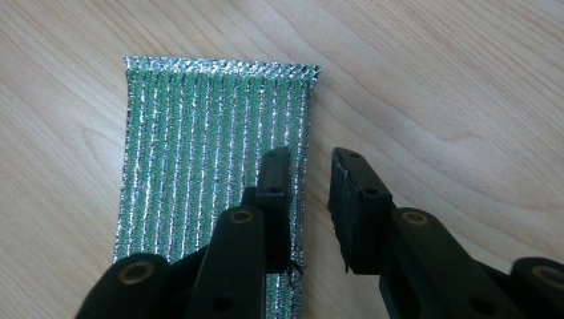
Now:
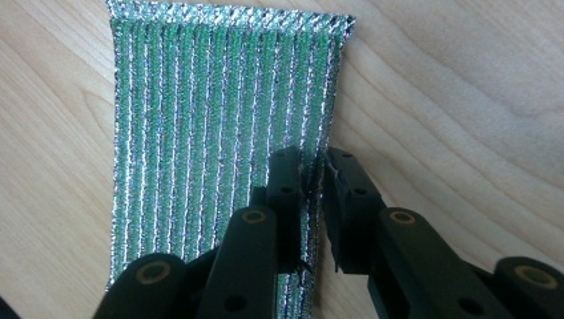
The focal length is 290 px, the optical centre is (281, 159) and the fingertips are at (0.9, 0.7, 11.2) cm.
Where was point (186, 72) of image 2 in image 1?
[189, 109]
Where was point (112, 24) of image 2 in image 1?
[128, 74]
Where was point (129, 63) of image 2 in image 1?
[141, 103]
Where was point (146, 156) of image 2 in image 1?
[151, 180]
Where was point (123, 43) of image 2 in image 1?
[136, 88]
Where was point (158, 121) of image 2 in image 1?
[163, 150]
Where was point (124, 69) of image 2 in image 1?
[136, 108]
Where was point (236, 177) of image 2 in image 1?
[229, 194]
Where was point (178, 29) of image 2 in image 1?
[183, 77]
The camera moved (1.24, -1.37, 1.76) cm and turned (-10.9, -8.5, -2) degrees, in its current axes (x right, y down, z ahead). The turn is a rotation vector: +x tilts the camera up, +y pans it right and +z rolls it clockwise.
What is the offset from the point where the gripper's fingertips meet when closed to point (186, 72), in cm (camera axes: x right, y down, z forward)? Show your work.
In image 1: (189, 109)
Lens distortion: small
Corrected for the turn = (189, 109) rotated by (10.9, 8.5, 2) degrees = (234, 50)
Parallax in x = 234 - 186 = 48 px
Pixels from centre = 234 - 281 = -47 px
Depth = (focal length * move right - pixels from centre * move ahead) / parallax = (290 * 1.24 - (-47) * 1.76) / 48 = (359.6 - (-82.72)) / 48 = 442.32 / 48 = 9.2 cm
Right of the camera = (x - centre x) * depth / focal length = (186 - 281) * 9.2 / 290 = -3.0 cm
Down from the camera = (y - centre y) * depth / focal length = (72 - 159) * 9.2 / 290 = -2.8 cm
From the fingertips = (right, down, depth) - fingertips = (-3.0, -2.8, 9.2) - (0.9, 0.7, 11.2) = (-3.9, -3.5, -2.0) cm
Between the fingers? no
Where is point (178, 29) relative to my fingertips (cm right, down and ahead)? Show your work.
In image 1: (183, 77)
Lens distortion: small
Corrected for the turn = (183, 77) rotated by (10.9, 8.5, 2) degrees = (228, 15)
Parallax in x = 228 - 178 = 50 px
Pixels from centre = 228 - 281 = -53 px
Depth = (focal length * move right - pixels from centre * move ahead) / parallax = (290 * 1.24 - (-53) * 1.76) / 50 = (359.6 - (-93.28)) / 50 = 452.88 / 50 = 9.1 cm
Right of the camera = (x - centre x) * depth / focal length = (178 - 281) * 9.1 / 290 = -3.2 cm
Down from the camera = (y - centre y) * depth / focal length = (29 - 159) * 9.1 / 290 = -4.1 cm
From the fingertips = (right, down, depth) - fingertips = (-3.2, -4.1, 9.1) - (0.9, 0.7, 11.2) = (-4.1, -4.8, -2.1) cm
Between the fingers? no
